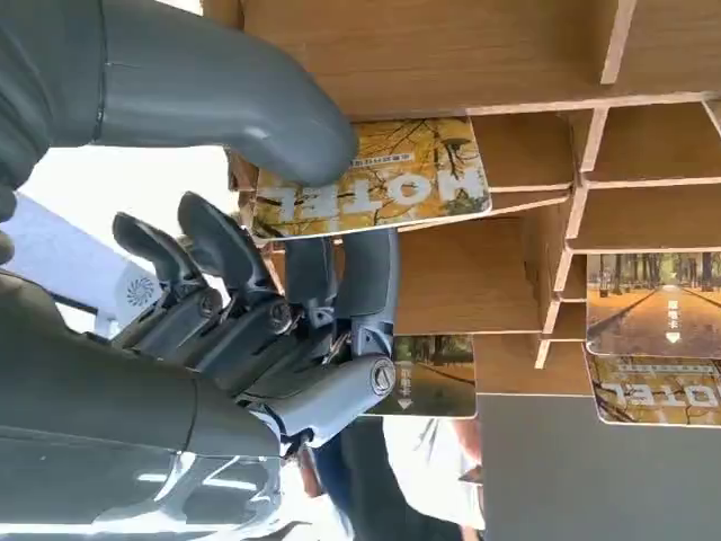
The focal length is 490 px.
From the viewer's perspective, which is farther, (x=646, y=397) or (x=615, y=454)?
(x=615, y=454)

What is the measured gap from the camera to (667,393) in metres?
0.177

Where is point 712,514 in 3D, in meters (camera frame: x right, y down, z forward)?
(0.213, 0.148, 0.295)

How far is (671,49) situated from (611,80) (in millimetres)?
19

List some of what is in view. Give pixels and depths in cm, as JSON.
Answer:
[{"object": "HOTEL card", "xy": [373, 178], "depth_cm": 12.1}]

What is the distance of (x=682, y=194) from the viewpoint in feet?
0.523

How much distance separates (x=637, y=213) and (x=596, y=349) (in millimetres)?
49

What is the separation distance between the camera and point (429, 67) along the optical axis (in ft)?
0.438

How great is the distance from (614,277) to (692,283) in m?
0.025

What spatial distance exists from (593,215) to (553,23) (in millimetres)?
62

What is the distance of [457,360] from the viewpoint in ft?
0.646

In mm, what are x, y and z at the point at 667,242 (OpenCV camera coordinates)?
(96, -9, 155)

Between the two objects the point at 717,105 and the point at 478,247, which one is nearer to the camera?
the point at 717,105

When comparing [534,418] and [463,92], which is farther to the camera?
[534,418]

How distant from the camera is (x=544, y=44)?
130mm

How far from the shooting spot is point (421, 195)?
11.6 centimetres

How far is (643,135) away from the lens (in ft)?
0.474

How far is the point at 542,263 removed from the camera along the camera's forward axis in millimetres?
192
